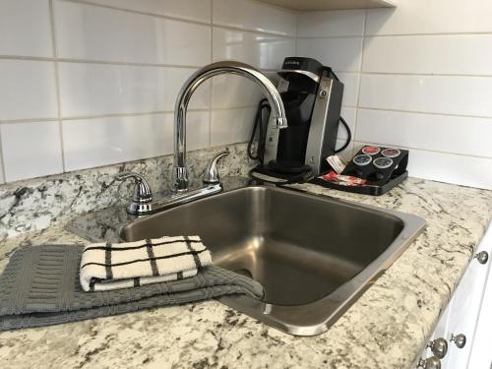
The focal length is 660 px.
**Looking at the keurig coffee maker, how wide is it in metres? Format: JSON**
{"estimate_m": 0.21}

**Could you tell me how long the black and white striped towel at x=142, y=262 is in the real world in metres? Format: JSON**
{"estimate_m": 0.19}

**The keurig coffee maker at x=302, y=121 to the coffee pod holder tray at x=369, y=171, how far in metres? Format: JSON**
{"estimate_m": 0.18}

